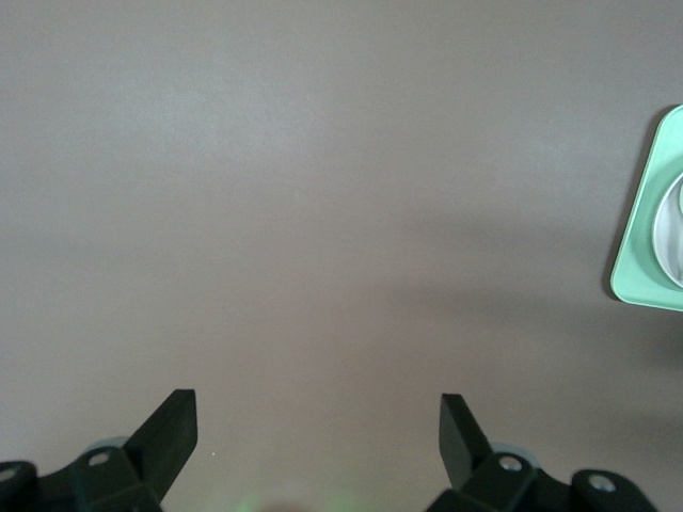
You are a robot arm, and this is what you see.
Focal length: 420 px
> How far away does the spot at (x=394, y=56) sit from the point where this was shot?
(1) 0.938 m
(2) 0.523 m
(2) 0.523 m
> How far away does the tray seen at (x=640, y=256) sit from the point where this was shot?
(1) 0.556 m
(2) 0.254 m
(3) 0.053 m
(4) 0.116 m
(1) 0.556 m
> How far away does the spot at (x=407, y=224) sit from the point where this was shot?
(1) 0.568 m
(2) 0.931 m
(1) 0.568 m
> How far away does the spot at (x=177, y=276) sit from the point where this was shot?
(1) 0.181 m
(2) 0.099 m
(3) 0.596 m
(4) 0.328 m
(3) 0.596 m
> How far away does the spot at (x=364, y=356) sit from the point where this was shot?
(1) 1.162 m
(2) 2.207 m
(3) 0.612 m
(3) 0.612 m
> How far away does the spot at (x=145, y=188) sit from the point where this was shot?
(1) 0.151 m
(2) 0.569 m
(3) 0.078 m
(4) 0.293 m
(2) 0.569 m
